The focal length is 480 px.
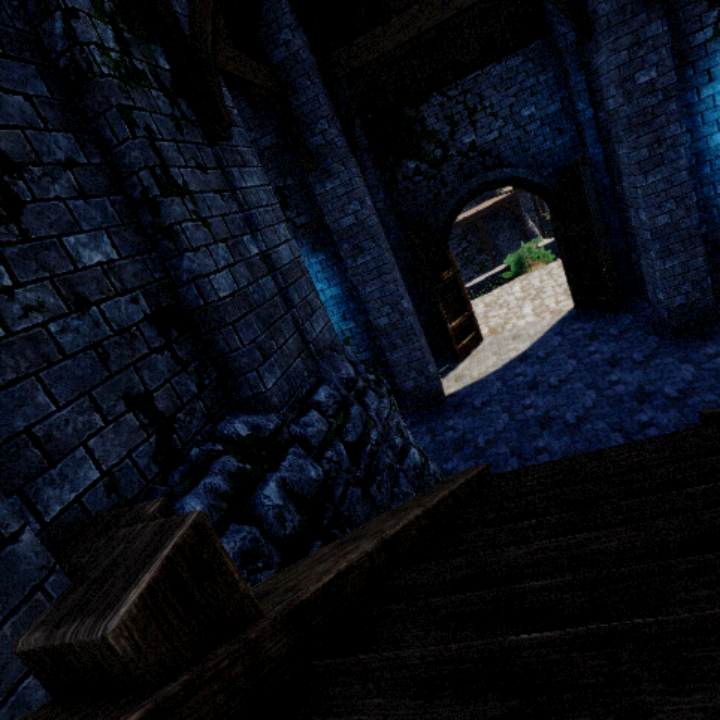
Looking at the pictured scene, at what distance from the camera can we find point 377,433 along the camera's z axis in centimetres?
445

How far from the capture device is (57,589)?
1.69 metres

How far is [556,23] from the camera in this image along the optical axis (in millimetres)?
9892

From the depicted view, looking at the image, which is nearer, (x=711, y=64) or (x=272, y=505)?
(x=272, y=505)

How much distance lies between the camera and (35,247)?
2431 millimetres

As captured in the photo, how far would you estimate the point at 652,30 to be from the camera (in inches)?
291

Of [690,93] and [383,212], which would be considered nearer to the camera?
[690,93]

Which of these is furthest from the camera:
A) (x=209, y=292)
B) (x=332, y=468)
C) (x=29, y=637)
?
(x=332, y=468)

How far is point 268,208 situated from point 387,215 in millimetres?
7643

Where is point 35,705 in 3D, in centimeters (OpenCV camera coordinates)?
(-105, 112, 151)

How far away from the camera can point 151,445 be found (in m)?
2.70

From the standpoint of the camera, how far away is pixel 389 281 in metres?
9.51

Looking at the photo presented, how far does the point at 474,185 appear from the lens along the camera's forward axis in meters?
11.4

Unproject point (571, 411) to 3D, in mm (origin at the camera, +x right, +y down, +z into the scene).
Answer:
(3547, 873, 7989)

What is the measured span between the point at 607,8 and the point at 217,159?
6.98 m

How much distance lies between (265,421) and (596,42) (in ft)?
28.0

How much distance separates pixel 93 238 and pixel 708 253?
9.74 m

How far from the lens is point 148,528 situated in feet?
4.07

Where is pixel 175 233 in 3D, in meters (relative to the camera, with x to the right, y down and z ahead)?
(-1.23, -0.84, 3.22)

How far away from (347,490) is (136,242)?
2.28 meters

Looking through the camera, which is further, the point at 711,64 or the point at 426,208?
the point at 426,208

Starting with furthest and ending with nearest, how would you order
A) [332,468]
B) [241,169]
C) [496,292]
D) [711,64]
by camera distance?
[496,292] → [711,64] → [241,169] → [332,468]

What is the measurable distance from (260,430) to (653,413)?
628 centimetres
